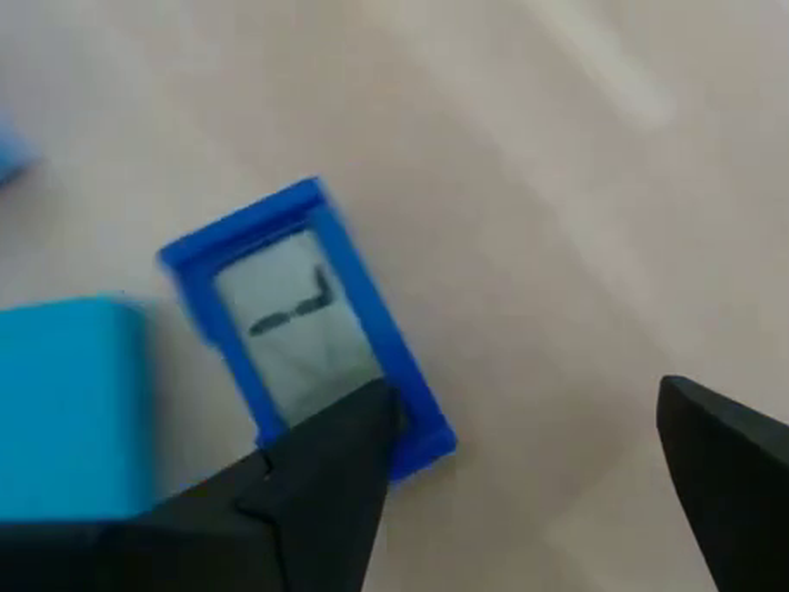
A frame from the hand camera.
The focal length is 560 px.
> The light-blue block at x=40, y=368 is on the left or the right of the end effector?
left
